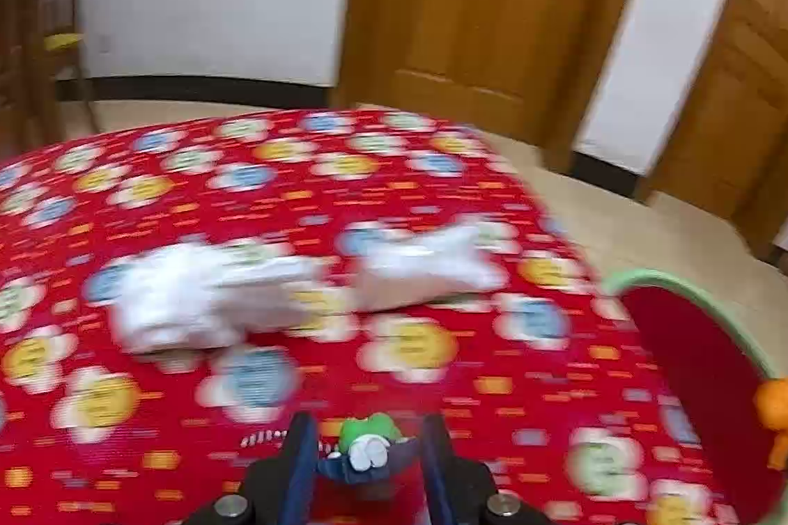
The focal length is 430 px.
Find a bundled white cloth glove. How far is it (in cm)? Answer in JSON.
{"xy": [182, 296], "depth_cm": 15.3}
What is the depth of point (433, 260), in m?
0.197
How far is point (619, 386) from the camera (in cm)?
19.8
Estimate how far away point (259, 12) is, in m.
1.274
